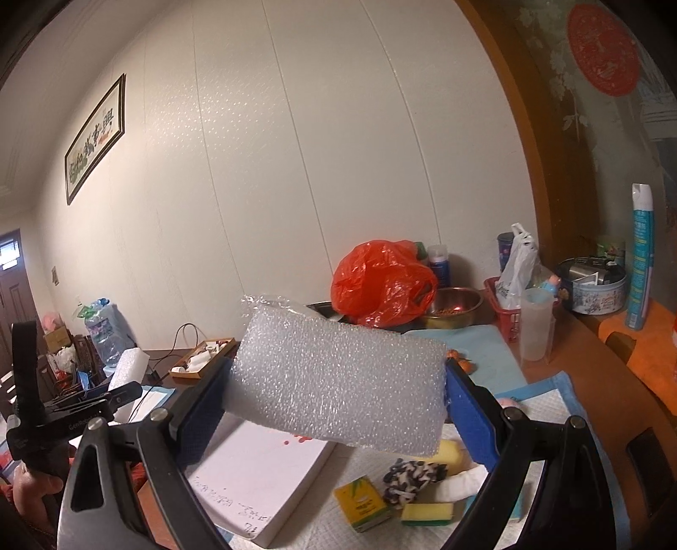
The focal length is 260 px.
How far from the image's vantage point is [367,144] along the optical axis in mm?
769

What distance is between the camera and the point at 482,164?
70.5 cm

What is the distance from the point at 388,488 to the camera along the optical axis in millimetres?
276

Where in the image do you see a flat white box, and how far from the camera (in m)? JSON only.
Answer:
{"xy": [258, 477], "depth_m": 0.340}

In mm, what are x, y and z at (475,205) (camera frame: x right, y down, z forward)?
(466, -268, 755)

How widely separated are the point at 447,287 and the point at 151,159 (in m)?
1.426

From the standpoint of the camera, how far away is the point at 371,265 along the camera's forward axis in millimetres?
665

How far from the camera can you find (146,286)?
3.882ft

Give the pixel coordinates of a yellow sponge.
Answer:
(427, 514)

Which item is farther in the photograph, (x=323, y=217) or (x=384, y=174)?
(x=323, y=217)

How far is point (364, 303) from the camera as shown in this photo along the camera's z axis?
692mm

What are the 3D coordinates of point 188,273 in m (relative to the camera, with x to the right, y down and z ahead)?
(-0.694, -0.056, 1.081)

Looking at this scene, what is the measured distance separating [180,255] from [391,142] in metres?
1.014

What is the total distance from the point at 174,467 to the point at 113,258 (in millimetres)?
1804

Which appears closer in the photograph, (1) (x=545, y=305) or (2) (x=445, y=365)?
(2) (x=445, y=365)

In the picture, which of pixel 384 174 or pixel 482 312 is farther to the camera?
pixel 384 174

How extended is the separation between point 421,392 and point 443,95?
3.087 ft

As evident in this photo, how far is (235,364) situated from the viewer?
105mm

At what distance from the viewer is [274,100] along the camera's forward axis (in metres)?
0.768
